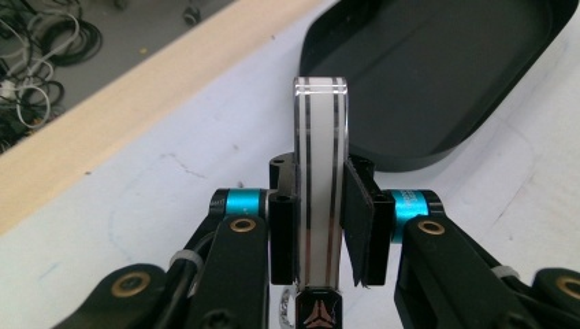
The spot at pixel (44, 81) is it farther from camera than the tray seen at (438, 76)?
yes
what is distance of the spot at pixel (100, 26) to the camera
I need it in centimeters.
118.0
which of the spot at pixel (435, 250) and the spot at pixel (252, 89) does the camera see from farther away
spot at pixel (252, 89)
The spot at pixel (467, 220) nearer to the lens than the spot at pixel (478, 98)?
yes
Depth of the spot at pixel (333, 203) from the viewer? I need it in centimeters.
9.4
